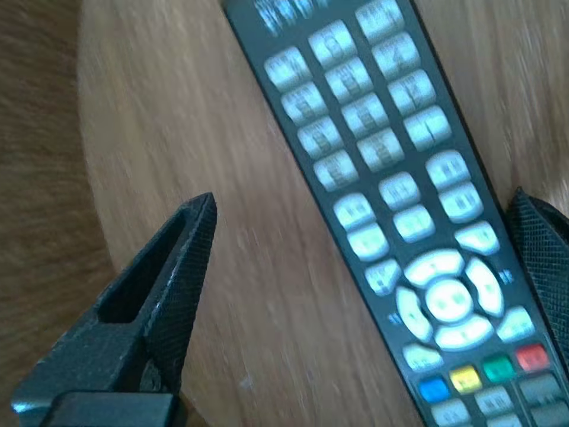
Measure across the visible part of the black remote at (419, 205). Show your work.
Real size: about 4.8 cm
Opposite edges: (337, 245), (485, 175)
Size in the image = sqrt((485 - 337)^2 + (245 - 175)^2) = 164 px
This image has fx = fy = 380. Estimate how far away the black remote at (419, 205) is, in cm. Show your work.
Depth = focal length * real size / size in the image = 380 * 4.8 / 164 = 11.1 cm
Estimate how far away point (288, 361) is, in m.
0.151
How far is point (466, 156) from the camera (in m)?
0.107
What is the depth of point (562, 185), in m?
0.122
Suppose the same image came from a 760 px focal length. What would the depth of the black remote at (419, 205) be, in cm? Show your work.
Depth = focal length * real size / size in the image = 760 * 4.8 / 164 = 22.2 cm
